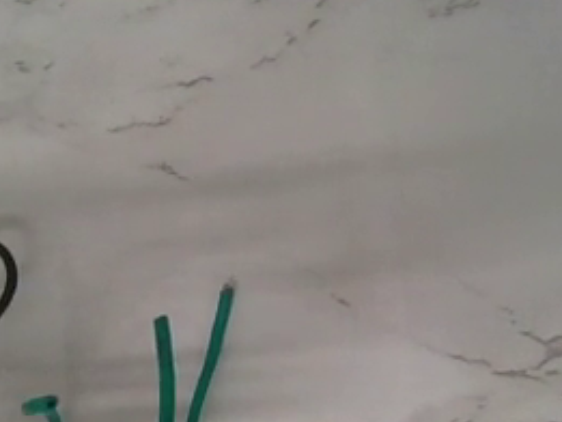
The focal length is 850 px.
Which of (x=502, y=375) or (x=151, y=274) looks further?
(x=151, y=274)

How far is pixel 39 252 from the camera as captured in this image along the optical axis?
0.215 meters

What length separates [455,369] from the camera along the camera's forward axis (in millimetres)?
180

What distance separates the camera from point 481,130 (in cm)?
18.1

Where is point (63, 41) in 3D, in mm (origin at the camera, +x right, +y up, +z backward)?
(-54, 42, -215)

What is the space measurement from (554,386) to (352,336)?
0.043m

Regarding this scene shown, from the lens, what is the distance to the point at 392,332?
0.184 m

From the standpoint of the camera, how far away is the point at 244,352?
0.196 m

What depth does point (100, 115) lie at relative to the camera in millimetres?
211

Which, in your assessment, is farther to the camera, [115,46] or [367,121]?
[115,46]

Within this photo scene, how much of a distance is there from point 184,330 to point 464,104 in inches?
3.19

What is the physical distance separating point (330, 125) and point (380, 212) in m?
0.022

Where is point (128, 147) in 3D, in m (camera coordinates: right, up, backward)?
(-0.037, 0.015, -0.208)

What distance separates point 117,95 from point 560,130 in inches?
4.01

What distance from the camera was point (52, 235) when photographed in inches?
8.43

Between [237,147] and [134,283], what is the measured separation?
0.137 ft

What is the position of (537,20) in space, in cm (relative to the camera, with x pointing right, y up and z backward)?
(5.1, 3.7, -17.8)

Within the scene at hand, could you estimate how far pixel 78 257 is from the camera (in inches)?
8.33

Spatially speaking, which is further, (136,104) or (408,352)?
(136,104)

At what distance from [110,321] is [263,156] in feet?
0.184

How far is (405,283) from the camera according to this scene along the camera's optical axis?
0.604ft
